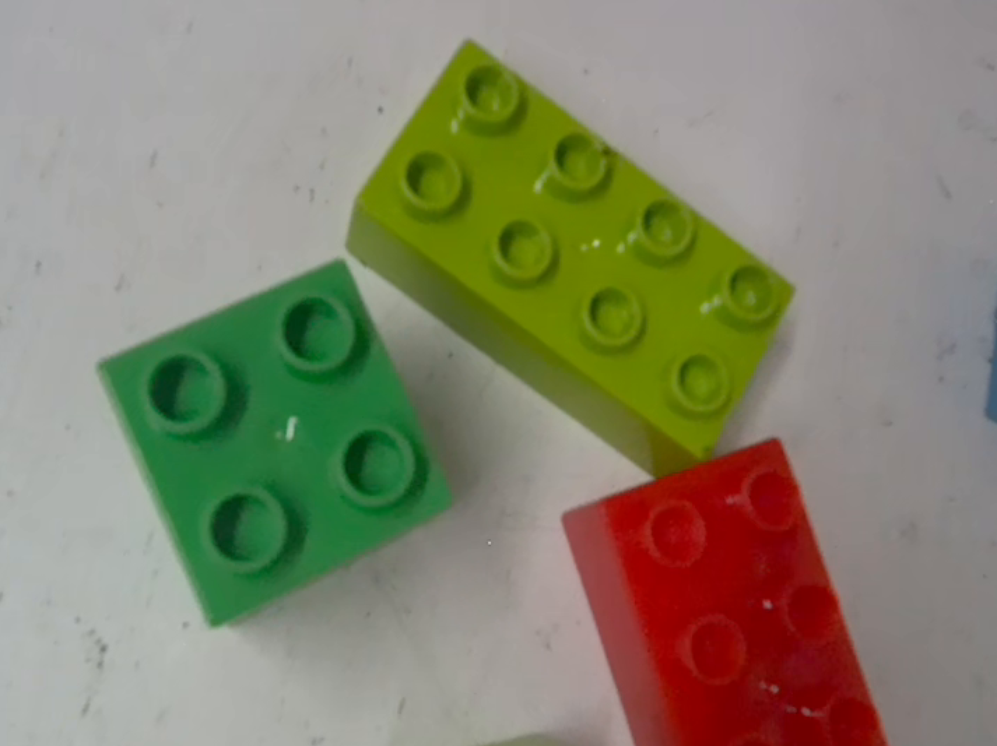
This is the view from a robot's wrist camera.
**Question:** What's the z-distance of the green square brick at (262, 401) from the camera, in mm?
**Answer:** Roughly 111 mm.

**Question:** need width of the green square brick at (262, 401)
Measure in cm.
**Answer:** Roughly 3.1 cm.

